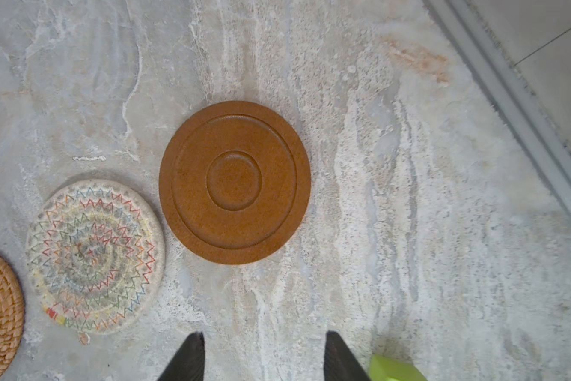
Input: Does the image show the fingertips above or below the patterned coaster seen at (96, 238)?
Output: The fingertips appear below the patterned coaster seen at (96, 238) in the image.
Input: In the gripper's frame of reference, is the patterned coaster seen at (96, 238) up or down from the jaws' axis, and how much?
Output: Move the gripper 44 mm down.
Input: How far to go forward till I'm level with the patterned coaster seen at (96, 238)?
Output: Around 111 mm to go.
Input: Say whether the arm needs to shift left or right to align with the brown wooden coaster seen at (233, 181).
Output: Looks like left.
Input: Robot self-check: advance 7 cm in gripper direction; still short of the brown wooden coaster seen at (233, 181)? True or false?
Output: True
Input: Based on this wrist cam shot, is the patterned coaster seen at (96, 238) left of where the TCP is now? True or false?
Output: True
